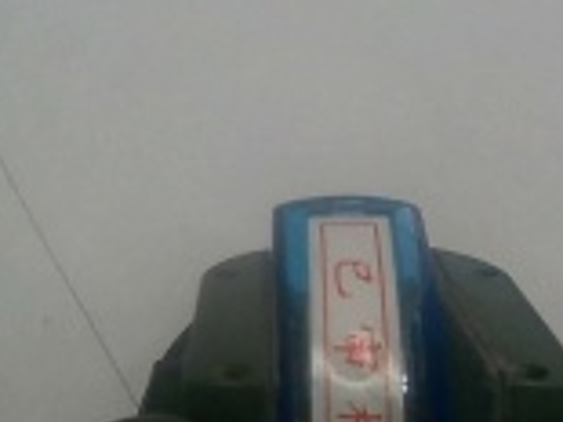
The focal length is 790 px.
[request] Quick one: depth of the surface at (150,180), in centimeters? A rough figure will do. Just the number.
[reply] 18
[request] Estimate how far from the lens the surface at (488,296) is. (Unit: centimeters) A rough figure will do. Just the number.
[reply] 9
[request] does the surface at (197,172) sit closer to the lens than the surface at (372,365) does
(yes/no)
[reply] no
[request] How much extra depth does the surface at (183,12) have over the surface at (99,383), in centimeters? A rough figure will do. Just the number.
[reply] 4
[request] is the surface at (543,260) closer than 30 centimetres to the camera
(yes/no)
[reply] yes
